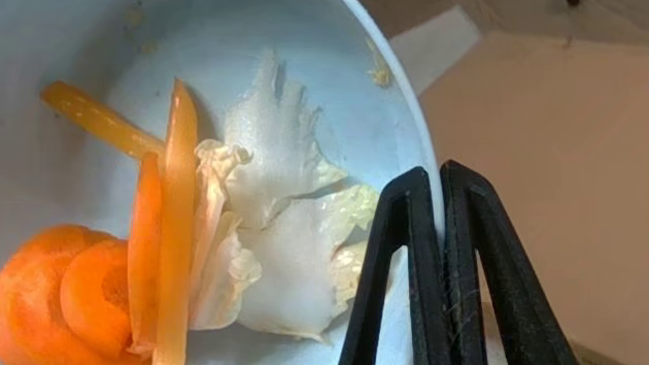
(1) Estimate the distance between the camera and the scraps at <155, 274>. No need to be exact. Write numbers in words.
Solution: sixteen centimetres
